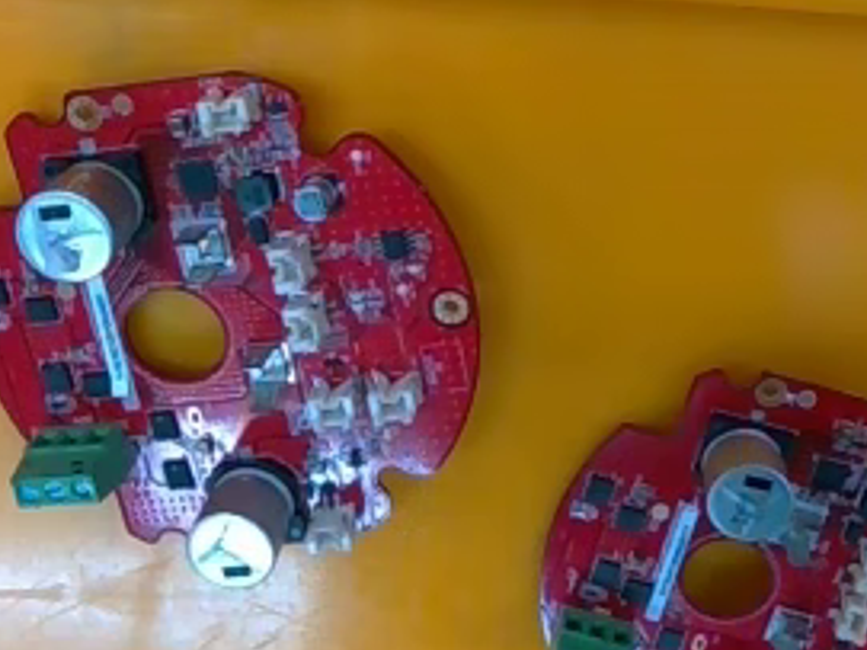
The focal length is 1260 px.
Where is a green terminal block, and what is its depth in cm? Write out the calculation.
Location: (55, 469)
Edges: (18, 473), (132, 460)
Apparent size = sqrt((132 - 18)^2 + (473 - 460)^2) = 115 px
Real size: about 1.9 cm
Depth = focal length * real size / apparent size = 1260 * 1.9 / 115 = 20.8 cm
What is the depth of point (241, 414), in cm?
22.9
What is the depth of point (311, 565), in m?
0.25
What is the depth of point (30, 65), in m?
0.21
